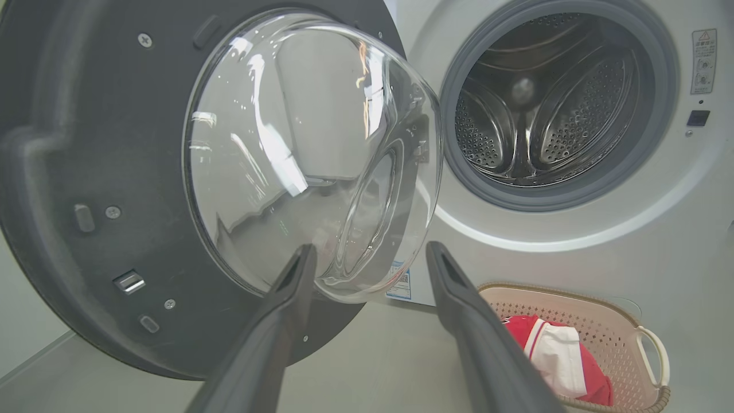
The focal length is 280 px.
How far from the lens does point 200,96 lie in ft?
0.57

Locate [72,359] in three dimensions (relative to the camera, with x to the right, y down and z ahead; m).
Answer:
(-0.563, 0.269, 0.494)

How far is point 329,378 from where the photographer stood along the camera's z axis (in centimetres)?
51.2

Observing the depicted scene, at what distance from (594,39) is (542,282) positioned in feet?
1.44

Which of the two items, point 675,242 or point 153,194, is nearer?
point 153,194

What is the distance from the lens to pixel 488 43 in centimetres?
41.2

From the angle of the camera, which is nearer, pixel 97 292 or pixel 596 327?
pixel 97 292

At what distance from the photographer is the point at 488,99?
1.654ft

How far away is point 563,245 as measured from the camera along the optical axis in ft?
1.72

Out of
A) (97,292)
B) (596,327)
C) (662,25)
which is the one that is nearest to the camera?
(97,292)

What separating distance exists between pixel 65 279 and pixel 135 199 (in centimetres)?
5.6

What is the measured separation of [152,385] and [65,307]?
454mm

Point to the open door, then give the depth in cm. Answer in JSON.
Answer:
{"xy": [86, 143], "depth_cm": 14.0}

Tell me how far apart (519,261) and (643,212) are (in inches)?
8.48

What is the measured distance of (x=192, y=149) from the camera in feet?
0.58

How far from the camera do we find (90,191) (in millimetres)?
145

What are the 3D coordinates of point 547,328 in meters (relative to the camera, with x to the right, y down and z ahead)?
(0.303, 0.186, 0.463)

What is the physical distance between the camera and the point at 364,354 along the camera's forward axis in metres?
0.55
